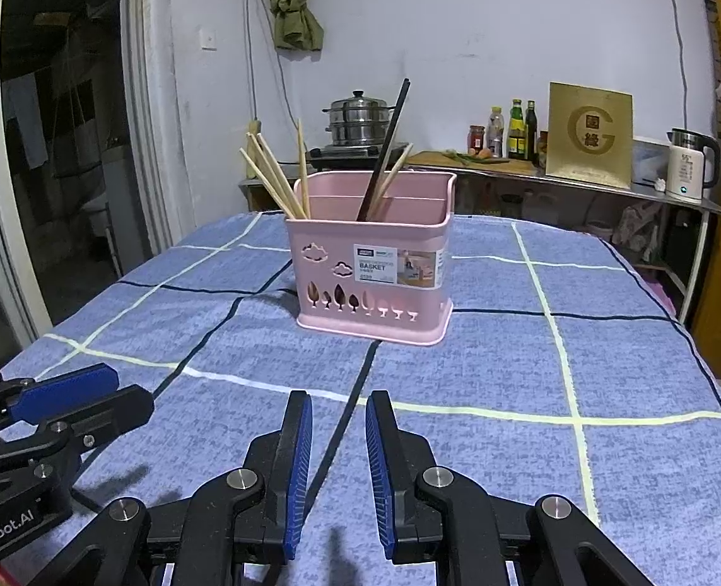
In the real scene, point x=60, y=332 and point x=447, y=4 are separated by 5.8 ft, point to point.
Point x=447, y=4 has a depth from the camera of 4.3 ft.
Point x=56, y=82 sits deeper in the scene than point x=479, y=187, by 1.7 ft.
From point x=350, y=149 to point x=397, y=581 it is 4.5 ft.
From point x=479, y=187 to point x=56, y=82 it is 10.3 ft.
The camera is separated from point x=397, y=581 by 0.5 ft.
